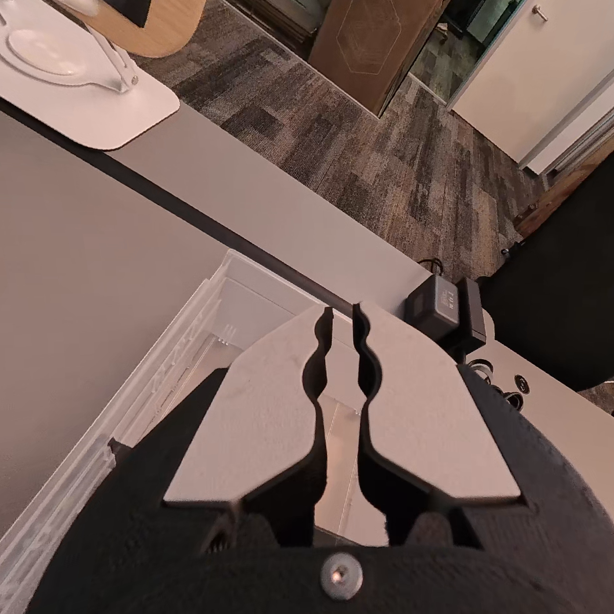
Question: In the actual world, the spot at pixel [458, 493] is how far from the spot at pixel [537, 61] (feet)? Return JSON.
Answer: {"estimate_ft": 13.5}

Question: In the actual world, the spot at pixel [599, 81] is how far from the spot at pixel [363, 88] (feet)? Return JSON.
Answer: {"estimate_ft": 7.4}

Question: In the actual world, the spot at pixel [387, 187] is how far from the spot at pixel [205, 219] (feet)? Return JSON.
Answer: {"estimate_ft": 6.2}

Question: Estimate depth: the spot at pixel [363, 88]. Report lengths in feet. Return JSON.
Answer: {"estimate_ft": 8.0}

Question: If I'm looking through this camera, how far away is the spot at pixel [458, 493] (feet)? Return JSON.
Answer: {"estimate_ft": 0.2}

